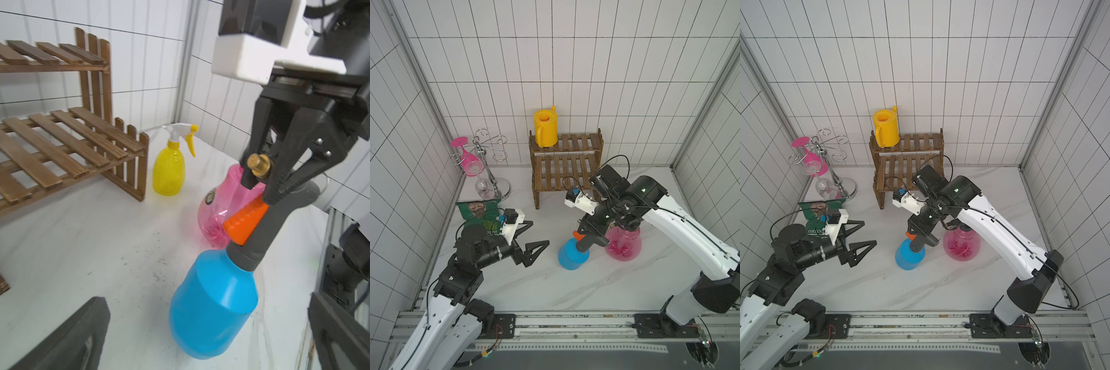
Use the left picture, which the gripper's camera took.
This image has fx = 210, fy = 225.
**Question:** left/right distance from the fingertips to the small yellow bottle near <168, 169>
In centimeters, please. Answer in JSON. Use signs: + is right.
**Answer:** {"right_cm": -7.4}

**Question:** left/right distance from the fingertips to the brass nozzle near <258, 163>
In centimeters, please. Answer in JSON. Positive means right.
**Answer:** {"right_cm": 5.3}

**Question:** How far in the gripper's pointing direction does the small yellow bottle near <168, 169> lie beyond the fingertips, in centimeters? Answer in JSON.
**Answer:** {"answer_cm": 41.0}

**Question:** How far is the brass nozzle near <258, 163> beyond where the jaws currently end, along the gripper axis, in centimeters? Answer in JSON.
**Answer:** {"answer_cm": 11.3}

